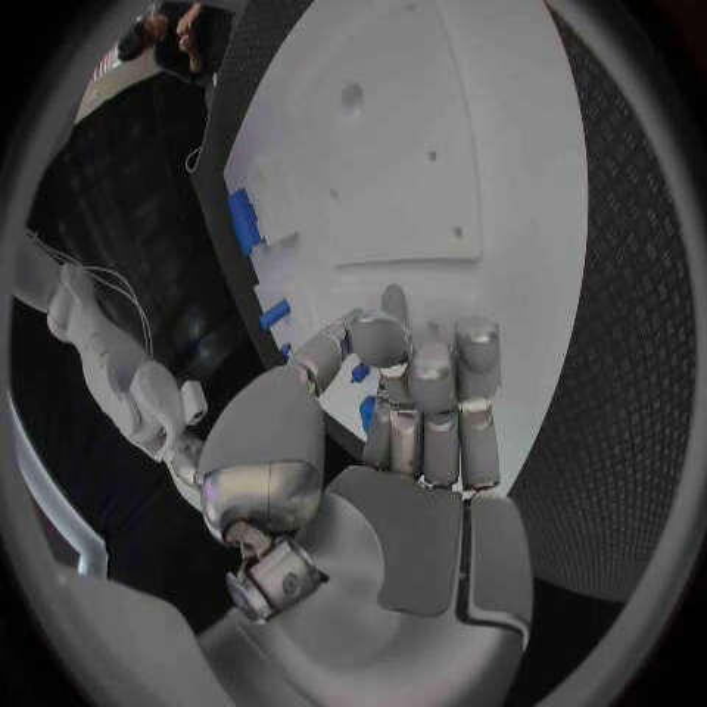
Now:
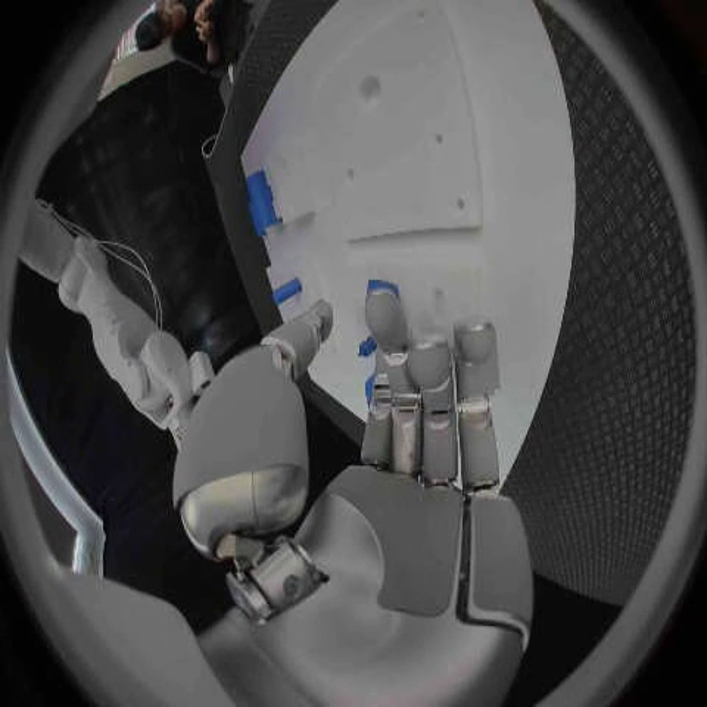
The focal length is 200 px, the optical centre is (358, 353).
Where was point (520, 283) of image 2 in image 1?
[523, 316]
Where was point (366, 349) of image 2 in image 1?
[357, 376]
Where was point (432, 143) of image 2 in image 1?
[424, 161]
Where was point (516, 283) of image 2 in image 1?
[518, 316]
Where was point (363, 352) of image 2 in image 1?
[355, 378]
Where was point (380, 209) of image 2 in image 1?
[369, 234]
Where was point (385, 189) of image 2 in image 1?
[373, 212]
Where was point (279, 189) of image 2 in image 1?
[261, 207]
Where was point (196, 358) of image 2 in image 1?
[187, 388]
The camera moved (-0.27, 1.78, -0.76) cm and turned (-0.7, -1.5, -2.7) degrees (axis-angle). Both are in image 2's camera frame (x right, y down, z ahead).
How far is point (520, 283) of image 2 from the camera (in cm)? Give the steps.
Same point in image 1: (523, 316)
Lens distortion: too large to triangulate
Depth by eye ~ 8.2 cm
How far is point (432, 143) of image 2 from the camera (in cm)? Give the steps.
Same point in image 1: (424, 161)
Lens distortion: too large to triangulate
Depth by eye ~ 7.6 cm
